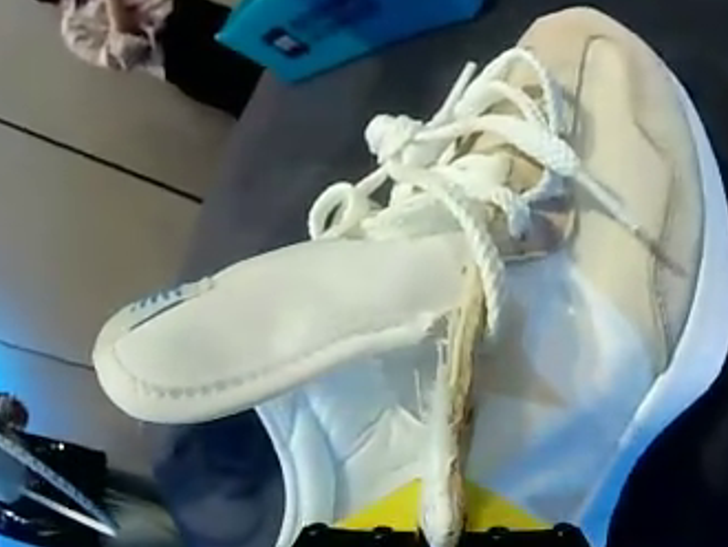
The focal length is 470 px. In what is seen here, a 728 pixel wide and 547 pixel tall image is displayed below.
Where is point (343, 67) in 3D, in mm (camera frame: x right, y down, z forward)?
(-33, -254, 534)

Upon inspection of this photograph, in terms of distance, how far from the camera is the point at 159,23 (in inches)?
48.15

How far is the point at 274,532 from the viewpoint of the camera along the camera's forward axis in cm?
34.8

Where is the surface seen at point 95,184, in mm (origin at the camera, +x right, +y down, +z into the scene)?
(-1027, -349, 1532)

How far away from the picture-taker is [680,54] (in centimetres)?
19.7

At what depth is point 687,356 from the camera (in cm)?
10.9

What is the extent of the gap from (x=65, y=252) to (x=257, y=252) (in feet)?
4.719

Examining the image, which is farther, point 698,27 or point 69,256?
point 69,256

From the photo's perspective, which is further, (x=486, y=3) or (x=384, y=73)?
(x=384, y=73)

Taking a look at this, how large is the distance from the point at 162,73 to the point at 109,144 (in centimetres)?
35.2

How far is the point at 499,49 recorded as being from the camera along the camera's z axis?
0.319 metres

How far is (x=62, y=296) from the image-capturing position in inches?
61.48

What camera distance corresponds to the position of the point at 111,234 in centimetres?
161.4

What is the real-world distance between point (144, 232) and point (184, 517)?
4.586 ft

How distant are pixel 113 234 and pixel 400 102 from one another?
158.2 cm

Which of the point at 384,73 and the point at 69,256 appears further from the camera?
the point at 69,256

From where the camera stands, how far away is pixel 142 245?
168.9 centimetres

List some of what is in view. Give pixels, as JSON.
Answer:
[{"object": "shoe", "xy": [590, 274]}]
